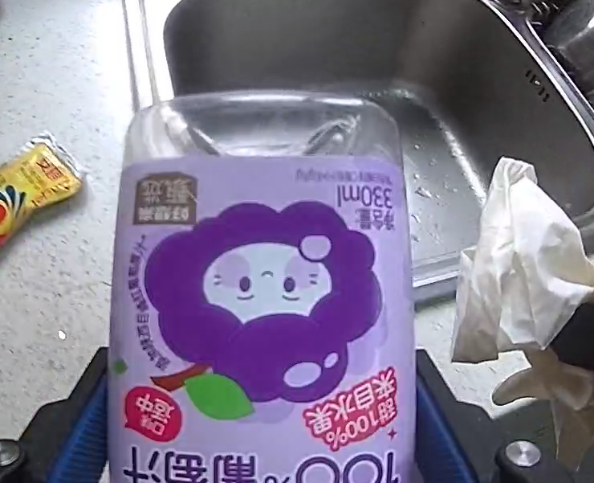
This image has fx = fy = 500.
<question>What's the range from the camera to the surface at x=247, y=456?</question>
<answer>2.7 inches</answer>
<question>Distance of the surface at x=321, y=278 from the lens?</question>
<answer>3.0 inches</answer>
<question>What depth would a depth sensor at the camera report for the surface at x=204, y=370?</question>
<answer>2.8 inches</answer>
